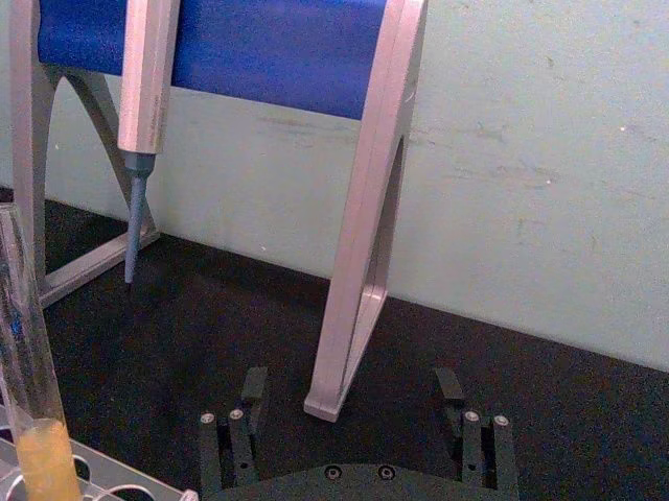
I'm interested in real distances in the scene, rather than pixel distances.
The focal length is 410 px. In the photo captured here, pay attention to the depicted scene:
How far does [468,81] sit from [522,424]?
275mm

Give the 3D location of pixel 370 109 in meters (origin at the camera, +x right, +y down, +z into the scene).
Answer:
(0.022, -0.082, 0.237)

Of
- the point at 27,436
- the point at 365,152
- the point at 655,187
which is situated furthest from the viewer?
the point at 655,187

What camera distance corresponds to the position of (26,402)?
16.0cm

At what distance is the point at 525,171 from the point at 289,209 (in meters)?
0.23

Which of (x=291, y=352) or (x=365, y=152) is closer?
(x=365, y=152)

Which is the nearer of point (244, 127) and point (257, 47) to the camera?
point (257, 47)

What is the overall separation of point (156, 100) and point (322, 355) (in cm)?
20.2

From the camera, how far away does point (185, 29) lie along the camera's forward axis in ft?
0.87

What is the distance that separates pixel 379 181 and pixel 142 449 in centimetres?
23.4

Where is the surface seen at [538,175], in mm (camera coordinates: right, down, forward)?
(176, -64, 348)

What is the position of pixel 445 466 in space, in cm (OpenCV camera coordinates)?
(7.9, 14.9, 28.2)

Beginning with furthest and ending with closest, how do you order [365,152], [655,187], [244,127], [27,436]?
[244,127] → [655,187] → [365,152] → [27,436]

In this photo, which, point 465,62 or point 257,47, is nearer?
point 257,47

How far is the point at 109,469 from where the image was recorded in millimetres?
179

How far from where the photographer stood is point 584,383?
1.180 ft

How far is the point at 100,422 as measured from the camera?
284 millimetres

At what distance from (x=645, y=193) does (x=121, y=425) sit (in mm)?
437

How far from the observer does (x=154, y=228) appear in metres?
0.48

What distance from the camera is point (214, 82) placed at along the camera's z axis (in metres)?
0.27

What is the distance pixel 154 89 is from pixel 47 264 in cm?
28.0

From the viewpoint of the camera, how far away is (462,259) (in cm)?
40.3

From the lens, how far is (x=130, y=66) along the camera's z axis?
24.9cm
